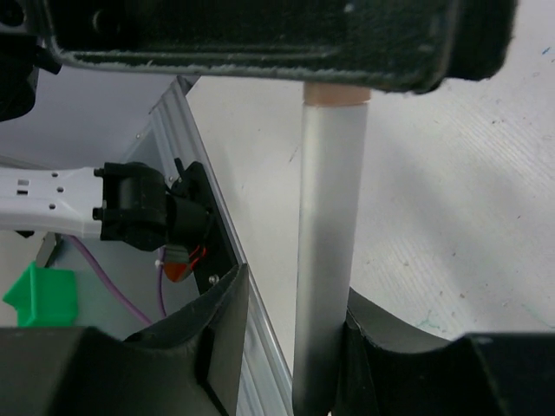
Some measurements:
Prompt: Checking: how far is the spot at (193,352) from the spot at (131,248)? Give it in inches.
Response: 23.2 in

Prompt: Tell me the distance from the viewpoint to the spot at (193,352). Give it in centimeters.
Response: 5.9 cm

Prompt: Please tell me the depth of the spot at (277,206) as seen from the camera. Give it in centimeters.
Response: 40.8 cm

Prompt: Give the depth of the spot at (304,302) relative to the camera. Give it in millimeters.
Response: 89 mm

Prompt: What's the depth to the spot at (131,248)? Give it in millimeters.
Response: 591 mm

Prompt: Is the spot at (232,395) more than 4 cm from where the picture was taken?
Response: Yes

